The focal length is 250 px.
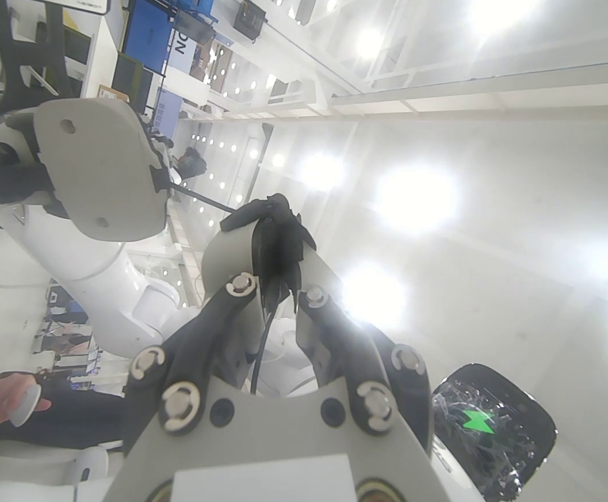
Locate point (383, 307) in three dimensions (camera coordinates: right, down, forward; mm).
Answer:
(1585, 1123, 5542)

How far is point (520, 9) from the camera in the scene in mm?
3891

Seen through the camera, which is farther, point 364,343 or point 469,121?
point 469,121

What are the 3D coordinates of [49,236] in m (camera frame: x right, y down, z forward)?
(-0.248, -0.015, 0.229)

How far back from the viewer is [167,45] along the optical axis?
4.31 meters

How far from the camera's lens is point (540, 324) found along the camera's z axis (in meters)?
4.47

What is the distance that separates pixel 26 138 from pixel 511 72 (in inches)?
231.45

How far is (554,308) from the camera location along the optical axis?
4.36 meters

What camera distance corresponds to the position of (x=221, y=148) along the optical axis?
22.217 ft

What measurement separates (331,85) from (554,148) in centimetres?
429.0

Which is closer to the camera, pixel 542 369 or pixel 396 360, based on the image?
pixel 396 360

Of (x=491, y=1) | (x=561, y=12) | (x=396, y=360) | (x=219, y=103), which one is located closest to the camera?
(x=396, y=360)

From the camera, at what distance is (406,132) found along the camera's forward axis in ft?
16.10

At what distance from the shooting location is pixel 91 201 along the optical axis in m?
0.10

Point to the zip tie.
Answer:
(200, 197)

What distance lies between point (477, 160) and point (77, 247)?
5.44 metres

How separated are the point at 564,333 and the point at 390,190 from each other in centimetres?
337.2

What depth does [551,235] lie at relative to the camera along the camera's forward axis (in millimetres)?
4162
